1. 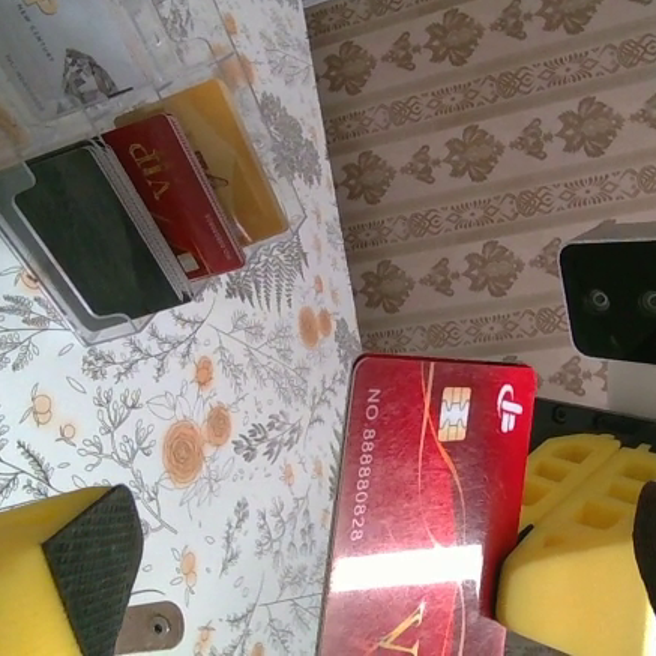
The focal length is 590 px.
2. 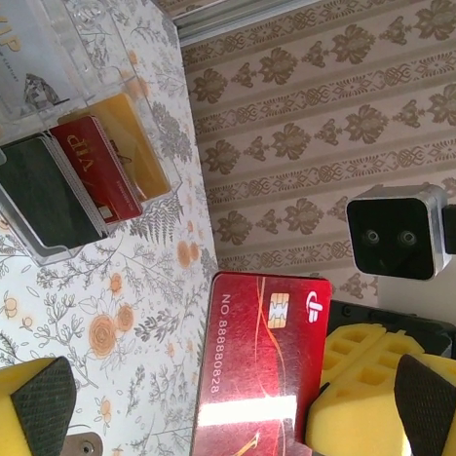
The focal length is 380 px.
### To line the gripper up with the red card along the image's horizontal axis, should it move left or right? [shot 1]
left

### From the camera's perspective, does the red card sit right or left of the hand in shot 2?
left

